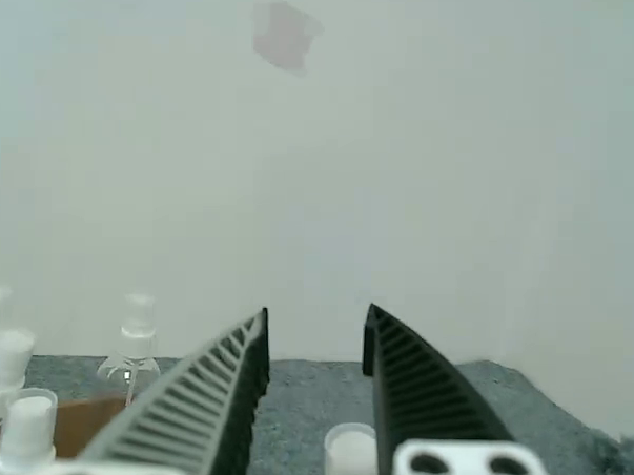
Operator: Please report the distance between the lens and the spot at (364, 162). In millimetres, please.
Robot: 604 mm.
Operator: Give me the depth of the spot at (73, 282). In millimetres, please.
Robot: 540 mm.
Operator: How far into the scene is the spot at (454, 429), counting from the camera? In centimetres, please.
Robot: 8.1 cm.
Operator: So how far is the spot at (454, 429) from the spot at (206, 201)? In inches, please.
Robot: 19.8 in.
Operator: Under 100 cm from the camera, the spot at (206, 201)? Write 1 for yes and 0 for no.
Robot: 1
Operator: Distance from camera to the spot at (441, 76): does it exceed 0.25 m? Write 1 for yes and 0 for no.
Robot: 1
